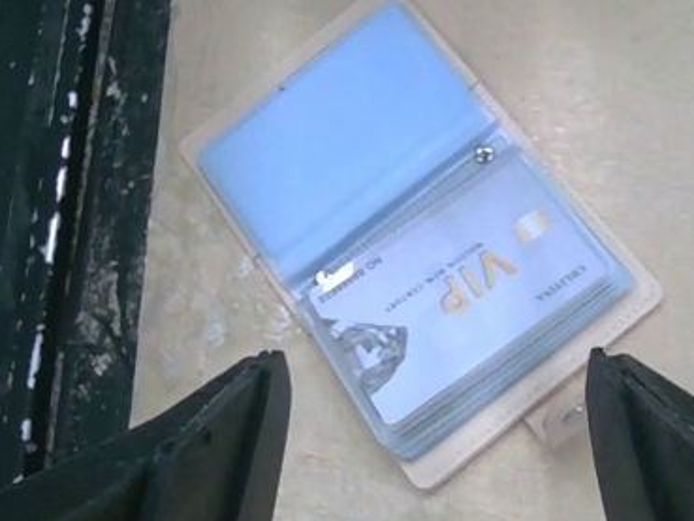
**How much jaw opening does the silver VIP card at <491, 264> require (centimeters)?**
5.4 cm.

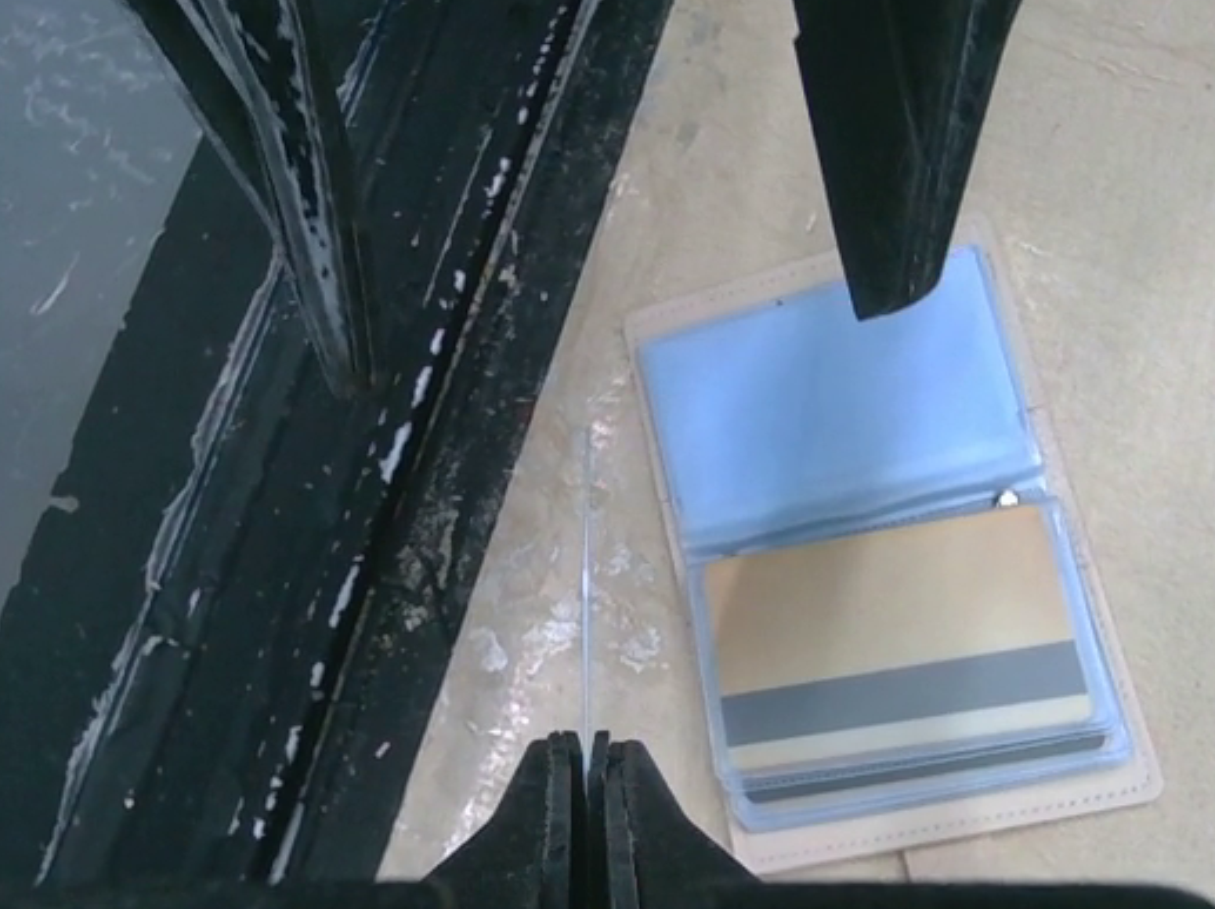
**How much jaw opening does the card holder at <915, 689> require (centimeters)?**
9.7 cm.

